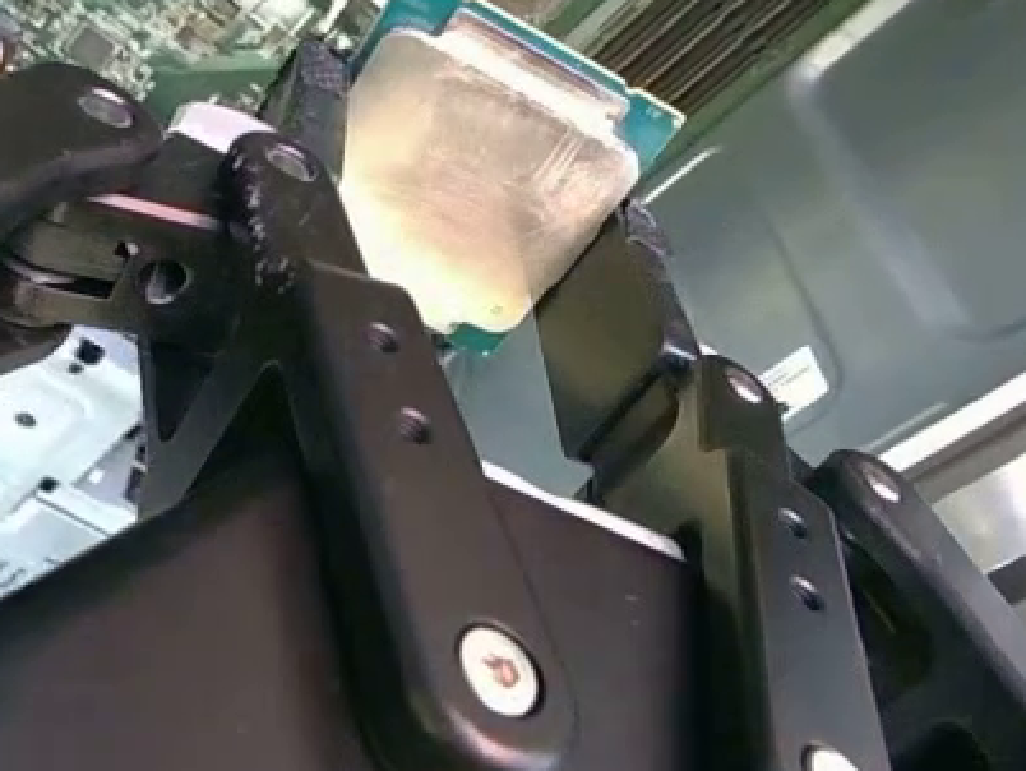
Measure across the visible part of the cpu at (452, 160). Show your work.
True size ≈ 4.1 cm
Edges: (347, 97), (588, 241)
Size in pixels = √((588 - 347)² + (241 - 97)²) = 281 px
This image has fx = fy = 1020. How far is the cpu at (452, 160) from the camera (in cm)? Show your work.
Depth = focal length · true size / size in pixels = 1020 · 4.1 / 281 = 14.9 cm
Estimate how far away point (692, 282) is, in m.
0.29
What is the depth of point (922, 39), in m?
0.28
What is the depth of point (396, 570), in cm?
6.5
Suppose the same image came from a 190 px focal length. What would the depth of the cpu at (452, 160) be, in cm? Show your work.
Depth = focal length · true size / size in pixels = 190 · 4.1 / 281 = 2.8 cm
